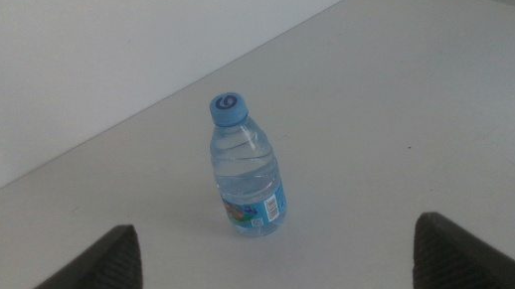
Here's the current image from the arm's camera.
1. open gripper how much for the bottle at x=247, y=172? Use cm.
6.1 cm
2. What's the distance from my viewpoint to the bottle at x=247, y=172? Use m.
0.413 m
